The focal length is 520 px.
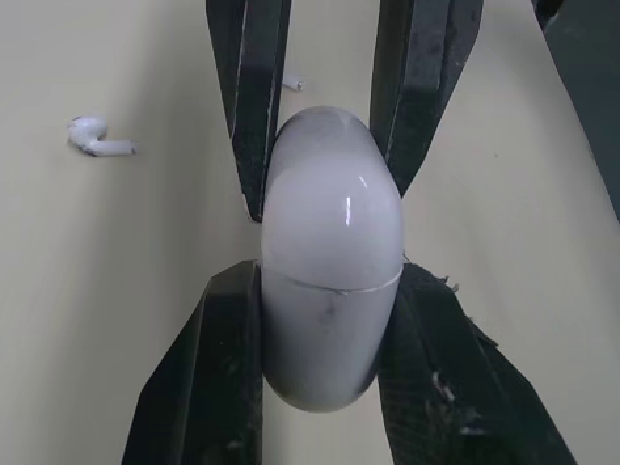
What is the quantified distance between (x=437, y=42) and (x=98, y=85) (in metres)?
0.208

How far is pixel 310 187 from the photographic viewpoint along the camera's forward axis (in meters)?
0.069

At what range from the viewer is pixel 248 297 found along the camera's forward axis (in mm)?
72

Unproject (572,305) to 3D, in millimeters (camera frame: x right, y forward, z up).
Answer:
(104, 208, -29)

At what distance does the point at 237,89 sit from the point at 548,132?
231mm

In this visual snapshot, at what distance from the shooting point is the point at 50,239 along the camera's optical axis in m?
0.193

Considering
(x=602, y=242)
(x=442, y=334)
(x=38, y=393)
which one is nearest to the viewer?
(x=442, y=334)

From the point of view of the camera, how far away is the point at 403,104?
0.089 m

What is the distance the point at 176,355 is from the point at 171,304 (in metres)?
0.125

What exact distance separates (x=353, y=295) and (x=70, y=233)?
0.531ft

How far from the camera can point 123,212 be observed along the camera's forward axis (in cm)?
20.4

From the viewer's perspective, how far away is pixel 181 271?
191mm

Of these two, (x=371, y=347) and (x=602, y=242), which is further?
(x=602, y=242)

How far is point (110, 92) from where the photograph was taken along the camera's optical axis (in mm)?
246

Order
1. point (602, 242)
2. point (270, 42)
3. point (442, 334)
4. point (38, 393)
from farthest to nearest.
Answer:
point (602, 242) → point (38, 393) → point (270, 42) → point (442, 334)

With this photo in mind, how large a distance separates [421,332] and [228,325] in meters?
0.025

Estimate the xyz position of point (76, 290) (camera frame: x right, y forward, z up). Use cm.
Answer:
(-8.5, 18.1, -2.1)

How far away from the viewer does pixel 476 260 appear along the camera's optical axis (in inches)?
8.42

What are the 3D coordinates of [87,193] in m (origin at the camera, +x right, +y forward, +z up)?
(-0.093, 0.208, 0.016)

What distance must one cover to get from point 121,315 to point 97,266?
24 millimetres

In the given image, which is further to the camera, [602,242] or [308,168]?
[602,242]

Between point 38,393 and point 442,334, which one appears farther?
point 38,393

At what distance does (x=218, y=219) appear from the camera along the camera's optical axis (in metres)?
0.208
